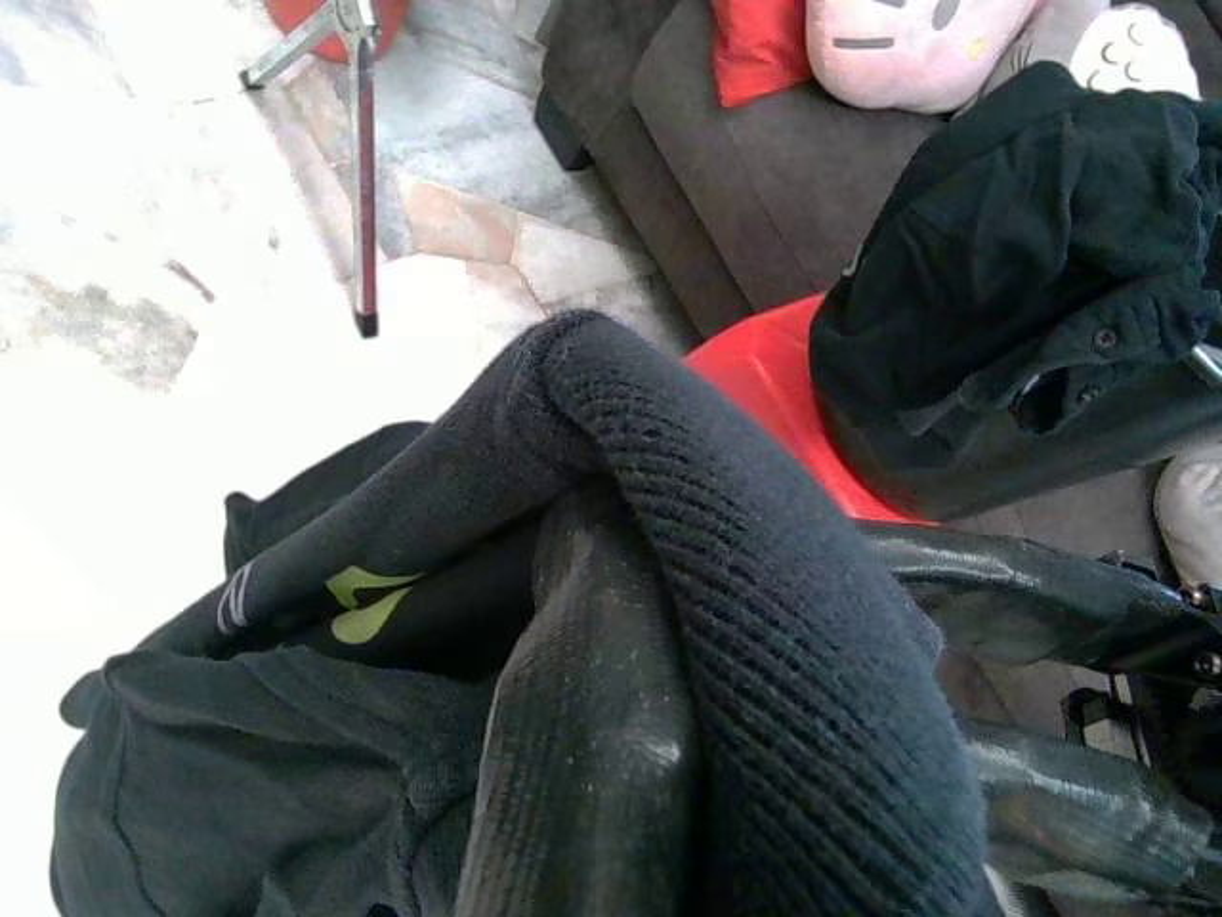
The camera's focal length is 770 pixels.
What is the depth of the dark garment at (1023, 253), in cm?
50.2
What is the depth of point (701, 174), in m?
1.068
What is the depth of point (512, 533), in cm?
8.9
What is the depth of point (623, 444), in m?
0.066
